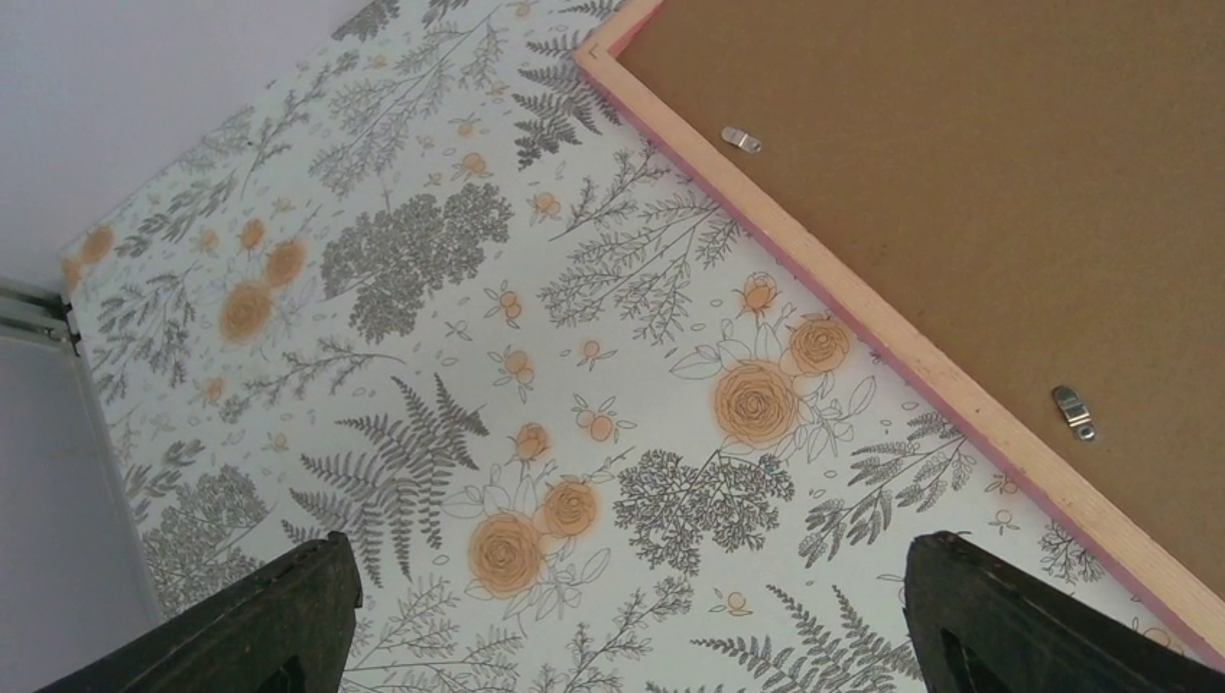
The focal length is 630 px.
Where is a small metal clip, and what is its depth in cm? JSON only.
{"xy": [1065, 396], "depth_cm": 26.5}
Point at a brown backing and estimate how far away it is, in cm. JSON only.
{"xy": [993, 133], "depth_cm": 29.9}
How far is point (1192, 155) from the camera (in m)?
0.277
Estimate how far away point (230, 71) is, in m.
0.427
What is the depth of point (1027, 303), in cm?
28.0
